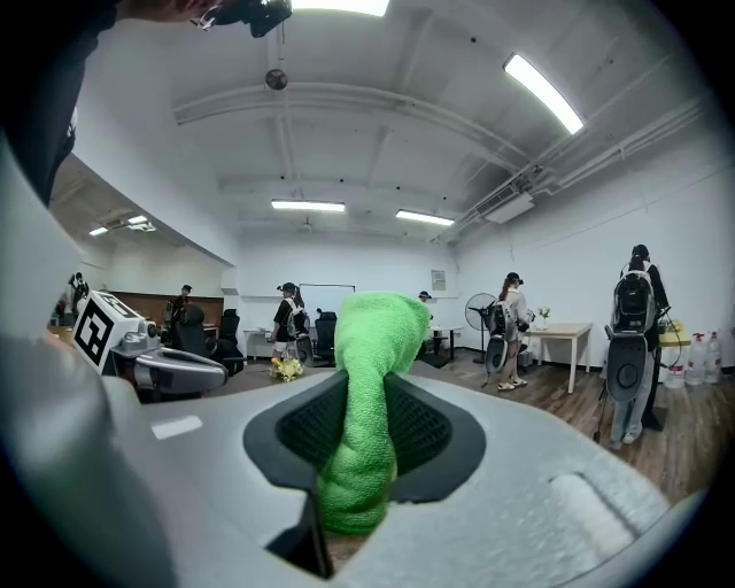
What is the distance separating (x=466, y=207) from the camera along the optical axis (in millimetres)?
3328

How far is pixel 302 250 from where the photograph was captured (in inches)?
148.98

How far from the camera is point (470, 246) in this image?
13.214 ft

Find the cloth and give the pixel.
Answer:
(373, 402)

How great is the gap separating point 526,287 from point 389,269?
293.8 centimetres

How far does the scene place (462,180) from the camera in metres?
2.63

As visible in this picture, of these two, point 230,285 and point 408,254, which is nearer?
point 230,285

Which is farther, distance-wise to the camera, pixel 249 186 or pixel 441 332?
pixel 441 332

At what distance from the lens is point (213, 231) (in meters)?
2.36

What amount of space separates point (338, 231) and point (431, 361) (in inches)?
134.12

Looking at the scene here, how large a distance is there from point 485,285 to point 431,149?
307.5 centimetres

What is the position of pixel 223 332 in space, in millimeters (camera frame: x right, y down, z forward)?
(-3011, 940, 2939)

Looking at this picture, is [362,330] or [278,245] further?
[278,245]

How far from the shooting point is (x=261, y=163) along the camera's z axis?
2.13m

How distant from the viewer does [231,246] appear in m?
3.00

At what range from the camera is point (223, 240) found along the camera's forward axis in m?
2.70

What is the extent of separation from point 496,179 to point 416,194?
1.56 metres

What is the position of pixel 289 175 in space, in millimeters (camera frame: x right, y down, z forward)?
(-1267, -1822, 2392)
